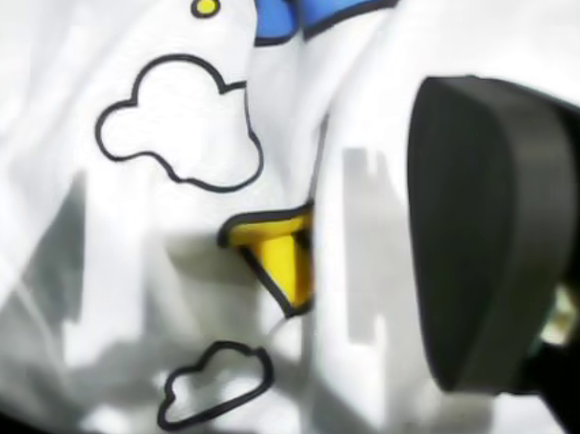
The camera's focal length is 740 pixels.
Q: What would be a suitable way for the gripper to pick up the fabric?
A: Pinch a raised fold gently.
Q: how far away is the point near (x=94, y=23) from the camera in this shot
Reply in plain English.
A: About 25.4 cm.
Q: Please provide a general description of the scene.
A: A white, creased fabric with cartoon-like prints, including cloud shapes and patches of yellow and blue, fills most of the view. A dark gripper part extends into the image from the right side. Soft grey shadows fall across parts of the fabric.
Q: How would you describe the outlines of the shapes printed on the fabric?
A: The printed shapes are bordered by thick black outlines.
